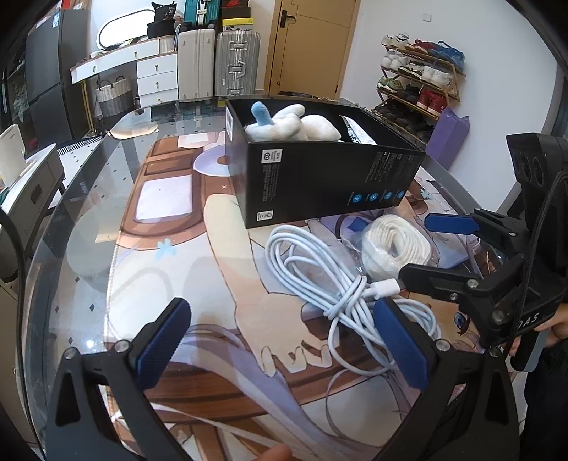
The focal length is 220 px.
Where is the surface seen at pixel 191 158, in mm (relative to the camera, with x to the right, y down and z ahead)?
(-110, -94, 236)

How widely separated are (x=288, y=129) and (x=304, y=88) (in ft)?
8.233

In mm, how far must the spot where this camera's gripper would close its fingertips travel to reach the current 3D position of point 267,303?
13

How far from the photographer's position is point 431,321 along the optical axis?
0.389 feet

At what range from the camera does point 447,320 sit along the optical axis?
136mm

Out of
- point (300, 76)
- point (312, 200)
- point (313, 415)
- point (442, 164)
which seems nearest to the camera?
point (313, 415)

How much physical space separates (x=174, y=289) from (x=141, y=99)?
6.396 ft

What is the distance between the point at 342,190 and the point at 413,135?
155.2 centimetres

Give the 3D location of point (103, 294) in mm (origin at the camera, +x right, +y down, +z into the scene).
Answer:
(-130, 43, 114)

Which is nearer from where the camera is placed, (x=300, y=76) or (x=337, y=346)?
(x=337, y=346)

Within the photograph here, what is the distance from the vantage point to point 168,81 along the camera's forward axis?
4.040 feet

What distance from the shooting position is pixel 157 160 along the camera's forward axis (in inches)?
8.97

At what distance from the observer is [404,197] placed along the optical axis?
9.59 inches

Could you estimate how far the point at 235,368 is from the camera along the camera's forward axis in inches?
4.08

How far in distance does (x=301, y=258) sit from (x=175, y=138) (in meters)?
0.262

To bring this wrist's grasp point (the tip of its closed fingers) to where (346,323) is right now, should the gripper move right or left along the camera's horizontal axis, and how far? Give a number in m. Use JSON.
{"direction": "right", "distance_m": 0.037}

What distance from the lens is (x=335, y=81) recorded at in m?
2.050

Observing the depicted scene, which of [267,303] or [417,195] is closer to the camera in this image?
[267,303]

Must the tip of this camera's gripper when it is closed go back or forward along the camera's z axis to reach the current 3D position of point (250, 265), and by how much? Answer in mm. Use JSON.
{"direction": "forward", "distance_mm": 21}

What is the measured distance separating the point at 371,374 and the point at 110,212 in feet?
0.845

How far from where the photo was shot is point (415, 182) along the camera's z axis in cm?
28.1

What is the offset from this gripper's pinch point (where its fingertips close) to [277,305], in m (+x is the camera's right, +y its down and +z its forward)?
(-0.003, 0.010, 0.003)

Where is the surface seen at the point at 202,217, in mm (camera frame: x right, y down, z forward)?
(-67, -15, 175)

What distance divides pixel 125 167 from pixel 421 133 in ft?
5.449

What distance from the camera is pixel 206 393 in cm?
9.0

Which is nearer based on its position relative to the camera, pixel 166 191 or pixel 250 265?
pixel 250 265

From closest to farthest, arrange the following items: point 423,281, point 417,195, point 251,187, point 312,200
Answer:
1. point 423,281
2. point 251,187
3. point 312,200
4. point 417,195
